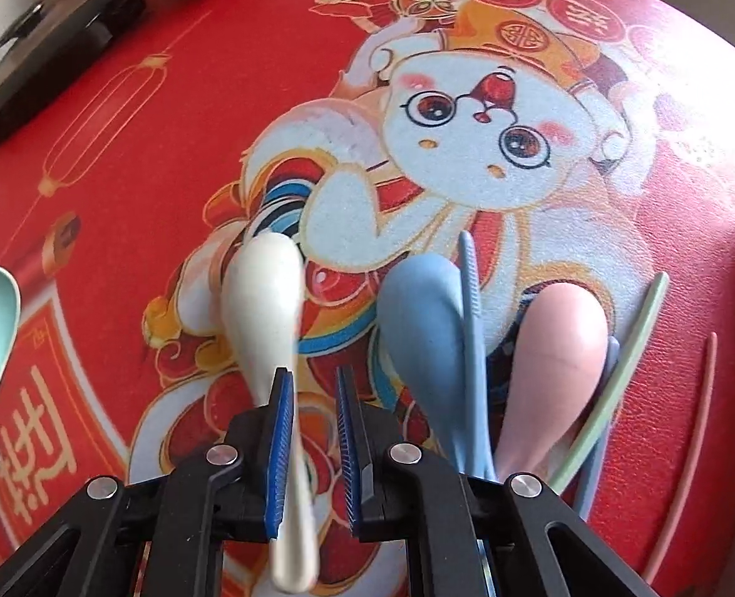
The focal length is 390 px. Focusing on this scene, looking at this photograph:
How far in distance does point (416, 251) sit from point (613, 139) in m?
0.13

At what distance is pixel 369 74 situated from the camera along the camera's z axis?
0.20 m

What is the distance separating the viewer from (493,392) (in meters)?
0.14

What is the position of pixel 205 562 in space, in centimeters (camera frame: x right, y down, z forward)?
(-2.5, 4.4, 4.8)

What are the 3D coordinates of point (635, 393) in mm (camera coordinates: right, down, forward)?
(111, 39, 127)

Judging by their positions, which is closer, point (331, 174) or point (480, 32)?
point (331, 174)

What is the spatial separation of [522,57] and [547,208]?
11.4 cm

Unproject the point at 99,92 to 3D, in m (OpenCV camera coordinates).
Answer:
(-0.236, -0.189, 0.250)

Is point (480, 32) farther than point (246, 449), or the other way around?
point (480, 32)

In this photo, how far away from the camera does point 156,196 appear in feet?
0.62

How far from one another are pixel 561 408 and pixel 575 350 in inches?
0.81

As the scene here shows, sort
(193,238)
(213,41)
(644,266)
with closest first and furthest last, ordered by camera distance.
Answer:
(644,266), (193,238), (213,41)

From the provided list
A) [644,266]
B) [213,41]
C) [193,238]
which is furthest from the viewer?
[213,41]

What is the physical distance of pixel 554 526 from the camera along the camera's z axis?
0.06 m

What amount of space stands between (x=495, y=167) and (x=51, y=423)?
0.27 metres

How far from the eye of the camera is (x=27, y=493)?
5.40 inches

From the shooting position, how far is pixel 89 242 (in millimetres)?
187

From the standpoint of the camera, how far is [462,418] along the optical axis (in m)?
0.12

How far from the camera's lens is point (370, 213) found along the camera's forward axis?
0.549ft

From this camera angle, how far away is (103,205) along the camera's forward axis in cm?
19.5

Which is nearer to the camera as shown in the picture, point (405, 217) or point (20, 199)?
point (405, 217)

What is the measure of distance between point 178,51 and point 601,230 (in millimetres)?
328

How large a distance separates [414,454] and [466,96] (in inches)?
7.18
